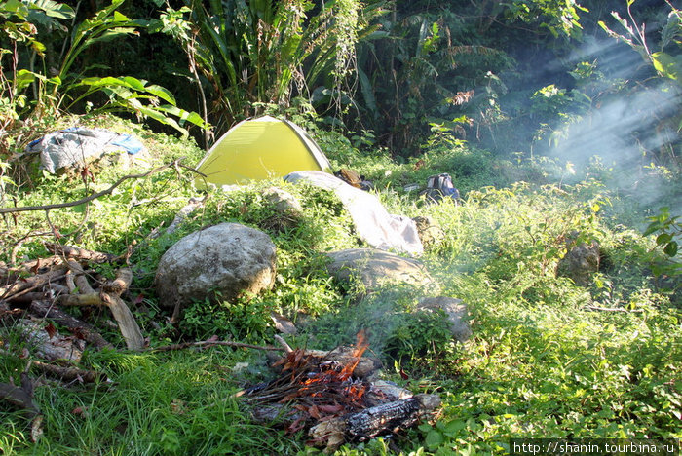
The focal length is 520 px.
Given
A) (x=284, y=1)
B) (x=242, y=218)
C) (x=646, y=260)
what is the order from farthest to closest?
(x=284, y=1), (x=242, y=218), (x=646, y=260)

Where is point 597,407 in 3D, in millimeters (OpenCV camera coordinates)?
(1163, 814, 2369)

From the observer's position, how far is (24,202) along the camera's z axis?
5191mm

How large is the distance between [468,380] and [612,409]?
71 centimetres

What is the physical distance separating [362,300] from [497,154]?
6715 millimetres

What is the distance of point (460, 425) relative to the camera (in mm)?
2125

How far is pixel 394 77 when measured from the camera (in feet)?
35.5

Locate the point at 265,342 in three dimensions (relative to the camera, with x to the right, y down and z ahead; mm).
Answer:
(-475, 720, 3291)

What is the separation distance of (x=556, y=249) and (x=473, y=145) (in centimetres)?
629

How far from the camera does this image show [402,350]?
308cm

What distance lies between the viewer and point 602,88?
934 centimetres

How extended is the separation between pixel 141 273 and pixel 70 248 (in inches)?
20.5

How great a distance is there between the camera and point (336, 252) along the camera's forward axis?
4246 mm

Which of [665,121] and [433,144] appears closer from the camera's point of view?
[665,121]

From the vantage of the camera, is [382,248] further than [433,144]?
No

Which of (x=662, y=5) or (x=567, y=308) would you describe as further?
(x=662, y=5)

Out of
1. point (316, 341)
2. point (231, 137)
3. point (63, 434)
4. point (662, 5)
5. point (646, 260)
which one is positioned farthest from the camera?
point (662, 5)

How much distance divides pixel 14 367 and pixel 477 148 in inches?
346

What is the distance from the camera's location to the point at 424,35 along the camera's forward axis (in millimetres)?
10453

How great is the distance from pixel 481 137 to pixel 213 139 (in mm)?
5344

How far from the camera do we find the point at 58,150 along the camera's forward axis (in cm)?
599

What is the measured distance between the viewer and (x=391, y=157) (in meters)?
10.3

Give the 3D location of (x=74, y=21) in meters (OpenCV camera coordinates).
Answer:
(-4.60, -3.56, 9.03)
